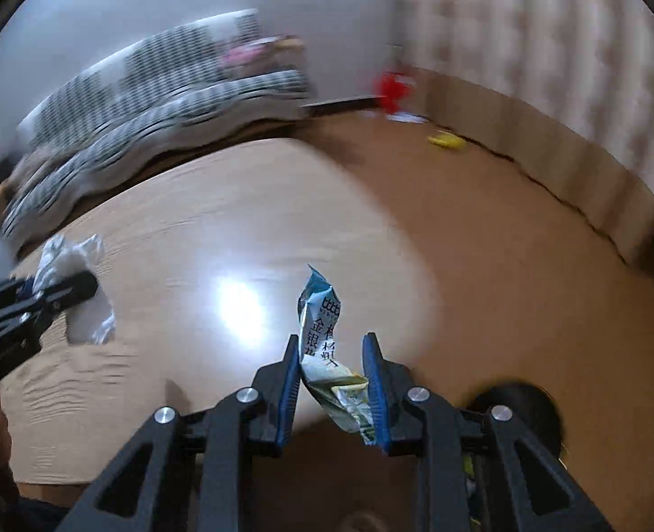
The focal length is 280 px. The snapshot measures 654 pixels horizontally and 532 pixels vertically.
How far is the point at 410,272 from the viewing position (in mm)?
250

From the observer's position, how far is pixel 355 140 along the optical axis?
1524 mm

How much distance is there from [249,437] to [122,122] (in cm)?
162.0

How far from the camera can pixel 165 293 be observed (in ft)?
0.83

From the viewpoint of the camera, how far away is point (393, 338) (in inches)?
8.10

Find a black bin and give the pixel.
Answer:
(529, 401)

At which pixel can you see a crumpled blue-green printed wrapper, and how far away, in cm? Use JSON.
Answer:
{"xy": [321, 315], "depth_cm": 11.6}

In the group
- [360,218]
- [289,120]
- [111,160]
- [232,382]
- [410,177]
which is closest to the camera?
[232,382]

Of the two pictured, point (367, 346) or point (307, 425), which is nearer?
point (367, 346)

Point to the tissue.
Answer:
(69, 257)

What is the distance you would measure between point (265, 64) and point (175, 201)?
105.9cm

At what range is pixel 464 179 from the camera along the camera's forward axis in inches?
47.10

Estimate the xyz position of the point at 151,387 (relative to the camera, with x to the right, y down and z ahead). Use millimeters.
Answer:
(-150, 102, 182)

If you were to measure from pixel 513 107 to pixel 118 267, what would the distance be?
5.974ft

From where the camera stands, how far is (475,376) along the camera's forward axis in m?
0.57

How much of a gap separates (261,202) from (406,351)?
0.835 feet

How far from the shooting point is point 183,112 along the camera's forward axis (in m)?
0.84

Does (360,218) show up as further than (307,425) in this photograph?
Yes

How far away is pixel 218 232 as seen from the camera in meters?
0.31

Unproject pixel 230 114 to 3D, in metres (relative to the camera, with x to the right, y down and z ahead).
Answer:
(-0.379, -0.594, 0.914)
